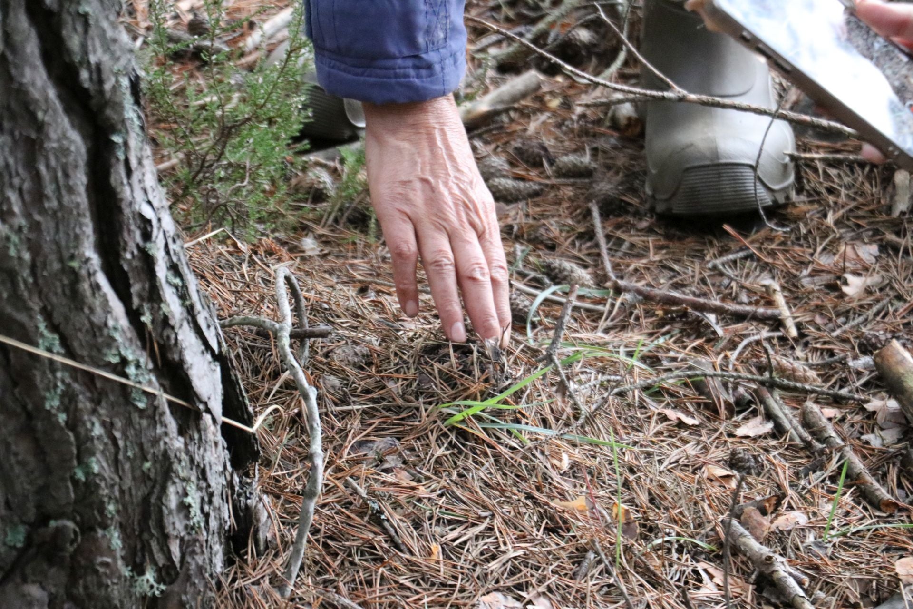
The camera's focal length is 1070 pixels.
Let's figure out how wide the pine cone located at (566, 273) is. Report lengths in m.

0.021 m

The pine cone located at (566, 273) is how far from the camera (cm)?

96.6 cm

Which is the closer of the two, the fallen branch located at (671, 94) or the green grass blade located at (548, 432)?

the green grass blade

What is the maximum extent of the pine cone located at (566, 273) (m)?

0.048 m

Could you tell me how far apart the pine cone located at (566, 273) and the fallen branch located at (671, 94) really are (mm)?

202 mm

